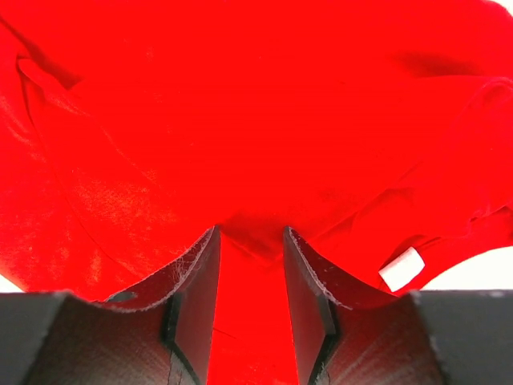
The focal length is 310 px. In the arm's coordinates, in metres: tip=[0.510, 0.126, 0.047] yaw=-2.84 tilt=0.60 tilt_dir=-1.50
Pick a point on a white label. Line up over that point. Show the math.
White label: at (406, 266)
Spot straight below the gripper: (247, 227)
Error right in the image: about 0.097 m
Error up in the image: about -0.034 m
Image right, in the arm's axes = (cos(yaw), sin(yaw)) = (cos(-2.84), sin(-2.84)) = (-0.955, -0.297)
Image up, in the arm's axes = (-sin(yaw), cos(yaw)) = (0.297, -0.955)
Move = error right * image right + error up * image up = 0.097 * (-0.955, -0.297) + (-0.034) * (0.297, -0.955) = (-0.103, 0.004) m
Target = tip + move = (0.510, 0.126) + (-0.103, 0.004) = (0.407, 0.130) m
Length of the move = sqrt((-0.103)^2 + 0.004^2) = 0.103 m
Lined up already (within 0.02 m)? 0.103 >= 0.02, so no
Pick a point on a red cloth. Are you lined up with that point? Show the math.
Red cloth: at (348, 122)
Spot straight below the gripper: (247, 227)
Error right in the image: about 0.051 m
Error up in the image: about 0.051 m
Image right, in the arm's axes = (cos(yaw), sin(yaw)) = (cos(-2.84), sin(-2.84)) = (-0.955, -0.297)
Image up, in the arm's axes = (-sin(yaw), cos(yaw)) = (0.297, -0.955)
Move = error right * image right + error up * image up = 0.051 * (-0.955, -0.297) + 0.051 * (0.297, -0.955) = (-0.034, -0.064) m
Target = tip + move = (0.510, 0.126) + (-0.034, -0.064) = (0.476, 0.062) m
Length of the move = sqrt((-0.034)^2 + (-0.064)^2) = 0.072 m
Lined up (within 0.02 m)? 0.072 >= 0.02, so no
